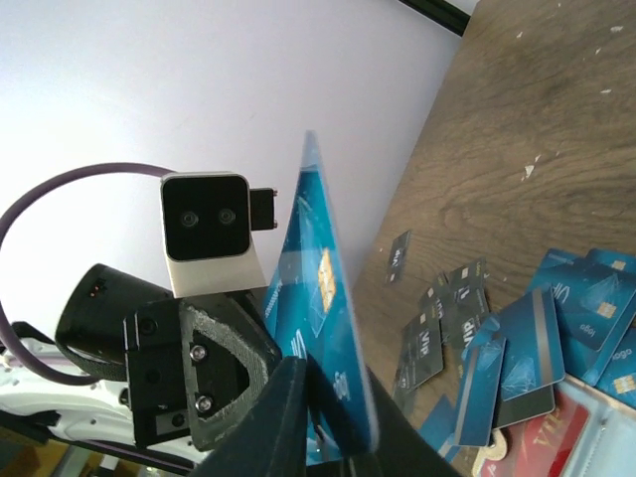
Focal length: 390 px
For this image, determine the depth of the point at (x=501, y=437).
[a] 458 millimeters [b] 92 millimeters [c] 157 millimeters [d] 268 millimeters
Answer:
[d]
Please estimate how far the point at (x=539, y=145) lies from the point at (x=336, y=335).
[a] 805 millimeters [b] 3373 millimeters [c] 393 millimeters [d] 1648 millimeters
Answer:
[c]
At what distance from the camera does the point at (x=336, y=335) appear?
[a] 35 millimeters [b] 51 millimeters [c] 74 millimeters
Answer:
[c]
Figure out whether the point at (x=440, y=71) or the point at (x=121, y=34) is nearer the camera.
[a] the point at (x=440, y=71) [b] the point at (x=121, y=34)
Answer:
[b]
